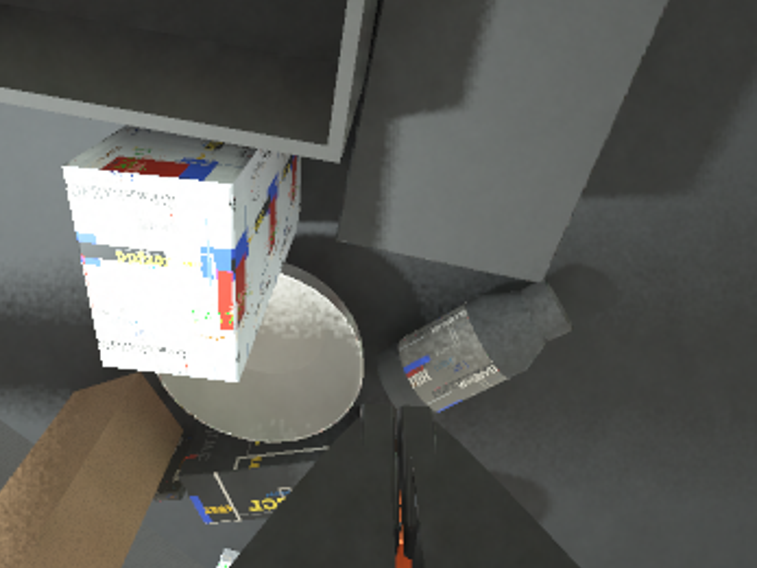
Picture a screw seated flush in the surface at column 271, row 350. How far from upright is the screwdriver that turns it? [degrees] 0 deg.
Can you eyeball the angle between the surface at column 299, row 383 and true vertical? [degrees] 55 deg.
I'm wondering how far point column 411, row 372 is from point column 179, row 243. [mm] 168 mm.
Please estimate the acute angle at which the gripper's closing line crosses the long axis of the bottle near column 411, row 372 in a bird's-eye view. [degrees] 39 deg.
